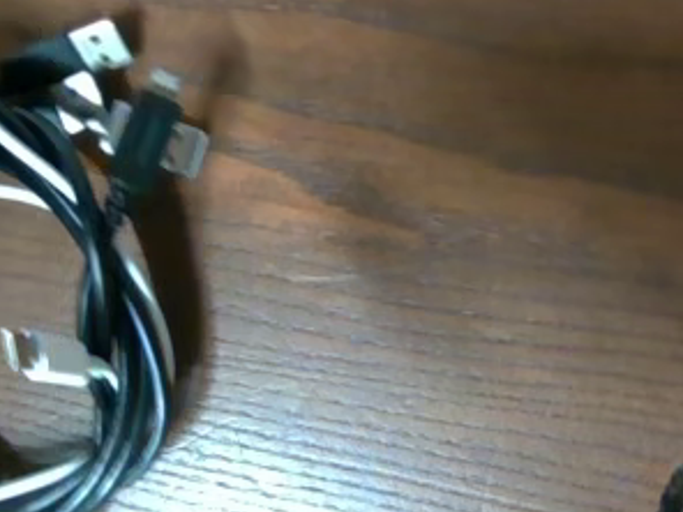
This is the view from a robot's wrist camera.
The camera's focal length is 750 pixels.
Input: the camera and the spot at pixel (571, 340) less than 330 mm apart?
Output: Yes
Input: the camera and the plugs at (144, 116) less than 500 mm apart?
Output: Yes
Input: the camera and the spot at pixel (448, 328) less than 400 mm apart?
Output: Yes
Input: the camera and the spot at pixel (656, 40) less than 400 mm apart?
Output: Yes
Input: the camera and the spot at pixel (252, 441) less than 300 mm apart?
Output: Yes
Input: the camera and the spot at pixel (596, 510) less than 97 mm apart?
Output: No
